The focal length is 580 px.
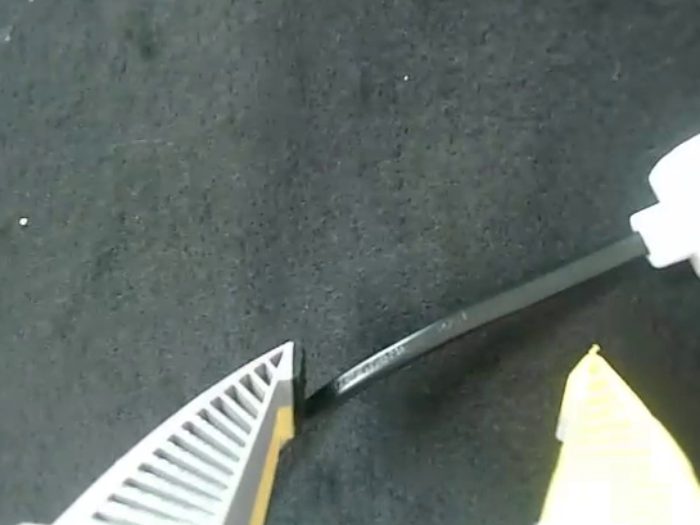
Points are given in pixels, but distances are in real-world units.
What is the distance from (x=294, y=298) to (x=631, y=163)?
7.8 cm

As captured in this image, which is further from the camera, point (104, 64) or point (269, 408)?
point (104, 64)

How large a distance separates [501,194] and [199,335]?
0.078 meters

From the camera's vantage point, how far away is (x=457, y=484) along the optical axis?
0.127 meters

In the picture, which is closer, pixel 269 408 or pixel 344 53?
pixel 269 408

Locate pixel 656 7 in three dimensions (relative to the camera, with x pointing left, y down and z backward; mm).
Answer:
(-63, -53, -124)

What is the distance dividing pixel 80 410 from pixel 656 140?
149 mm

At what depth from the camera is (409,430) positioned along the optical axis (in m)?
0.129

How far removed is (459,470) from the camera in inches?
4.99

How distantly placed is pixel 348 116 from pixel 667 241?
71 mm

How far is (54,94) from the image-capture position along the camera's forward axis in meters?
0.156

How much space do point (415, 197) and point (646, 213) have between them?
0.151ft

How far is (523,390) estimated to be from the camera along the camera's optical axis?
0.409 ft

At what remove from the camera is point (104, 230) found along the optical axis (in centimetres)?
15.0

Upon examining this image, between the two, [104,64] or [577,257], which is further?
[104,64]

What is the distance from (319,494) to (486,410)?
4.3cm

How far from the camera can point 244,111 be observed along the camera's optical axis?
142mm

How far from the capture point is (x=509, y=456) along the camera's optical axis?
4.91 inches

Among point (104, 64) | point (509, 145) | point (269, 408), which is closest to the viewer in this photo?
point (269, 408)

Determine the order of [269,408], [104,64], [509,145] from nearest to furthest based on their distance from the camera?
[269,408]
[509,145]
[104,64]

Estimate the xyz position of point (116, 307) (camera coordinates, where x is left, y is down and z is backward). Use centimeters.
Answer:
(6.0, 1.2, -14.8)

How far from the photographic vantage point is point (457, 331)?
12.3 centimetres

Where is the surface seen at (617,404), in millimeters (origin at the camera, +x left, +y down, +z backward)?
(-46, 25, -103)
